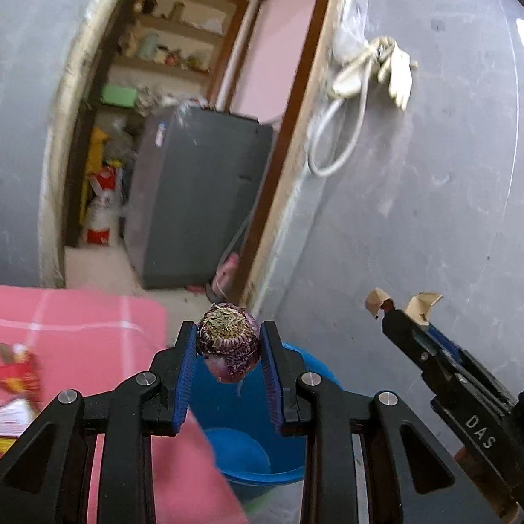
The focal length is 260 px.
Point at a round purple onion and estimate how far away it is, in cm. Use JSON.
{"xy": [227, 331], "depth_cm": 11.3}
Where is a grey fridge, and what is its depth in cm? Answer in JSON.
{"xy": [201, 162], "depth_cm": 103.0}
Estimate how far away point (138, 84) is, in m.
1.467
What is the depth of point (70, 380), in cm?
18.0
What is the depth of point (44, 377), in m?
0.173
